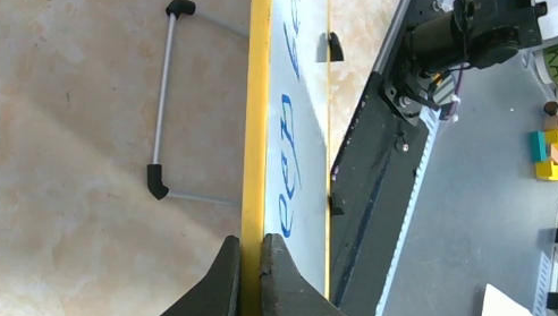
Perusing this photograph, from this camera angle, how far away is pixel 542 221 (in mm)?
821

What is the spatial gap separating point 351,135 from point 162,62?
222 millimetres

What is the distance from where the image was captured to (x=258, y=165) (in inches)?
5.57

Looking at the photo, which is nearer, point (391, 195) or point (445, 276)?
point (391, 195)

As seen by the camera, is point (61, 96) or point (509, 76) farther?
point (509, 76)

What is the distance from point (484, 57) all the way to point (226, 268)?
19.18 inches

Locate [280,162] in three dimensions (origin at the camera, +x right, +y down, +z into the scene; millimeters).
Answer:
(0, 2, 171)

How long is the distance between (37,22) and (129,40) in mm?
63

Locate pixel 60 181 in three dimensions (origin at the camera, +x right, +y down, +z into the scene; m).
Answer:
(-0.137, 0.015, 0.299)

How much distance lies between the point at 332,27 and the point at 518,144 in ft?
1.481

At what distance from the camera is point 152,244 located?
0.335 metres

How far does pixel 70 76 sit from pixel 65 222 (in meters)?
0.095

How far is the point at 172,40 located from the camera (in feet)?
1.235

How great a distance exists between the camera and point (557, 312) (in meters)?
0.787

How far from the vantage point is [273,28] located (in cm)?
16.2

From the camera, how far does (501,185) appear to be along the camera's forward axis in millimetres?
739

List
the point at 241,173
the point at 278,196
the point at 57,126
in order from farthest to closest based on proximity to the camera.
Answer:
the point at 241,173, the point at 57,126, the point at 278,196

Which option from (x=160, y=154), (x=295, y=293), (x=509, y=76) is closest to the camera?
(x=295, y=293)

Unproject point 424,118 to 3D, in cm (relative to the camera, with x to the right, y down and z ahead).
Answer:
(17.8, -4.8, 61.6)

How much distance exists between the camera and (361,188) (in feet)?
1.663

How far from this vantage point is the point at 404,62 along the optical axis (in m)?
0.584

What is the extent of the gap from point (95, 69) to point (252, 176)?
0.230 m

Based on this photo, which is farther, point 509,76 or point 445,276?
point 509,76
